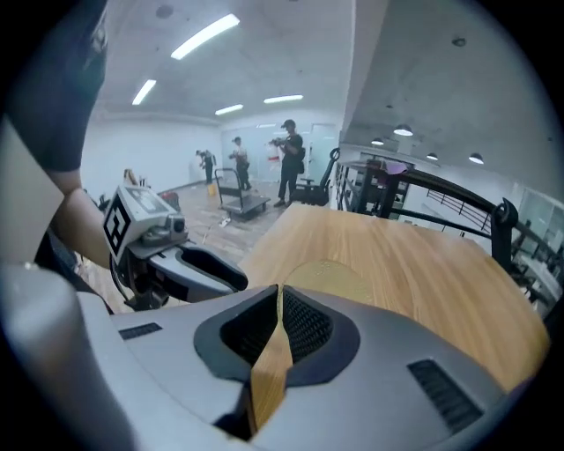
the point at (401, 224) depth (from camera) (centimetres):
50.9
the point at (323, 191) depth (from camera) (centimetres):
200.1
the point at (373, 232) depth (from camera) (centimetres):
43.9
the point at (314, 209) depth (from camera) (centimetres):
62.8
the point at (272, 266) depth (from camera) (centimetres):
28.9
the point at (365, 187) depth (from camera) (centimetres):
65.2
